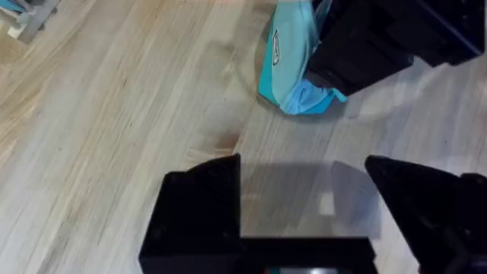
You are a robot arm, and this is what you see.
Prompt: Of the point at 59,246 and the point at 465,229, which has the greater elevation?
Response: point at 465,229

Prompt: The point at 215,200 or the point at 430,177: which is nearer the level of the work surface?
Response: point at 430,177

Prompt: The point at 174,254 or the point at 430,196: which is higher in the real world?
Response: point at 174,254

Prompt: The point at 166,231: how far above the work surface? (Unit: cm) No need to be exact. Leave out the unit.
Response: 19

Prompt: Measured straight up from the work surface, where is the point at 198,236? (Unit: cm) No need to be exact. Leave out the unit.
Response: 19

